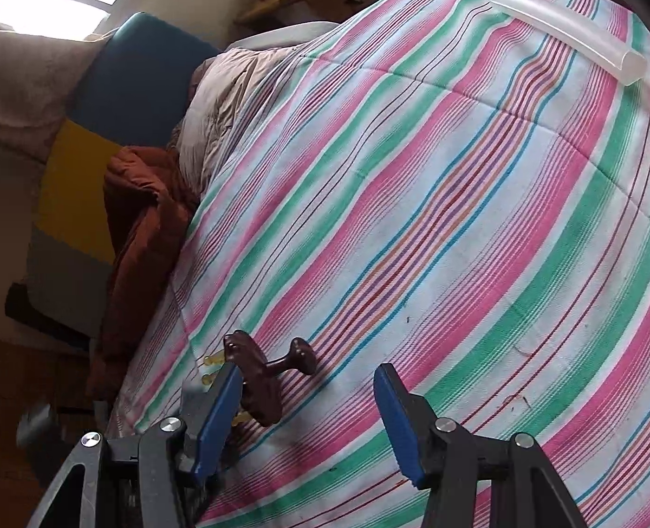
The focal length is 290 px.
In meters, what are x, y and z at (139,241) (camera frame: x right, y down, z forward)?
(-0.220, -0.032, 0.290)

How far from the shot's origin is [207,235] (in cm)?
29.9

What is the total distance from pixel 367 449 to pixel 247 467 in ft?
0.375

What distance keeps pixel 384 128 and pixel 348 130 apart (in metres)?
0.034

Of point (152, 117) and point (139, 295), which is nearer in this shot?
point (139, 295)

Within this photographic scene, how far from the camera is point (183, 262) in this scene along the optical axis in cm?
32.3

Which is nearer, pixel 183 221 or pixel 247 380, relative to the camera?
pixel 247 380

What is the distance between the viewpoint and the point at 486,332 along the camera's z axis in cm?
12.0

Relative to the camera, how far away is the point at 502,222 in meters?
0.129

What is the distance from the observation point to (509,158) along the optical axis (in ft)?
0.437

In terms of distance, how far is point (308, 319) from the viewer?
0.189 m

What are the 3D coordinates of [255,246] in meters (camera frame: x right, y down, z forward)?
(-0.061, -0.016, 0.244)

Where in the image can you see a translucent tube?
(564,34)

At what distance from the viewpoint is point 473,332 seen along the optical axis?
0.124 m

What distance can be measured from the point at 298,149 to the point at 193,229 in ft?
0.568

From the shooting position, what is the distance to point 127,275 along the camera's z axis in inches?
11.83

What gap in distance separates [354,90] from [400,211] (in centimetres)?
14.2

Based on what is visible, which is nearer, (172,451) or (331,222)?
(172,451)
